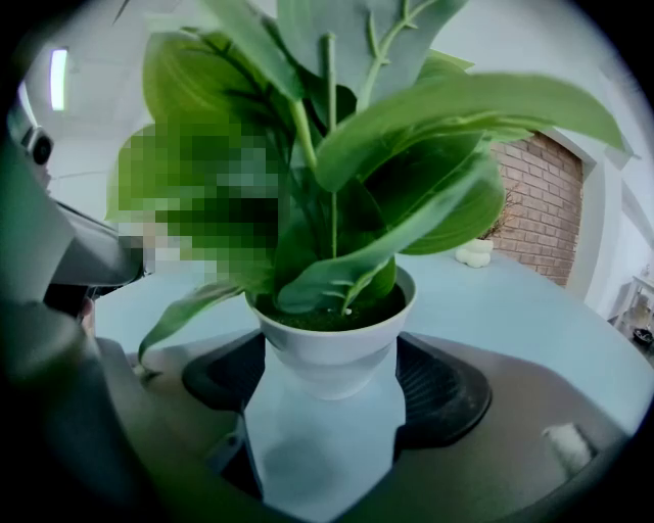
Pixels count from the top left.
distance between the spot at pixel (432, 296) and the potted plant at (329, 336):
25 cm
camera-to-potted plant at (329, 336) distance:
5 cm
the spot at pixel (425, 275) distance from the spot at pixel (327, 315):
31 cm
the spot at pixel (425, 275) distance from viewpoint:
30 cm
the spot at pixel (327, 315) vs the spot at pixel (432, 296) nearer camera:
The spot at pixel (327, 315)
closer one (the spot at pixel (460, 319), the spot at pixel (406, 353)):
The spot at pixel (406, 353)
